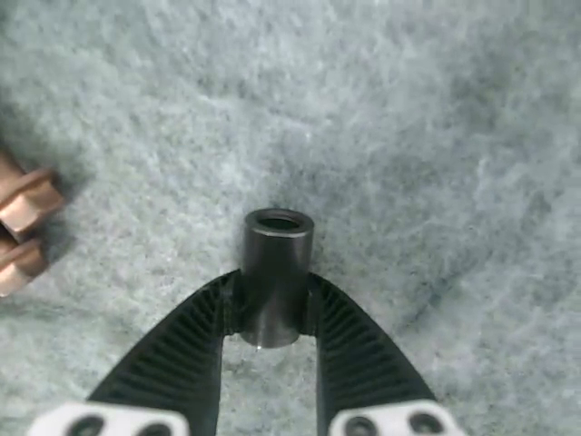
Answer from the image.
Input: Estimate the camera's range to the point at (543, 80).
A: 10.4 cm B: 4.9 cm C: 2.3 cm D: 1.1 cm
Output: A: 10.4 cm
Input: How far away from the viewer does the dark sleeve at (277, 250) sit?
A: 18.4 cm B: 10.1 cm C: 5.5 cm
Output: B: 10.1 cm
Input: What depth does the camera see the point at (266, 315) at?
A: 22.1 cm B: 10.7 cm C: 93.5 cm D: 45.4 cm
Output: B: 10.7 cm
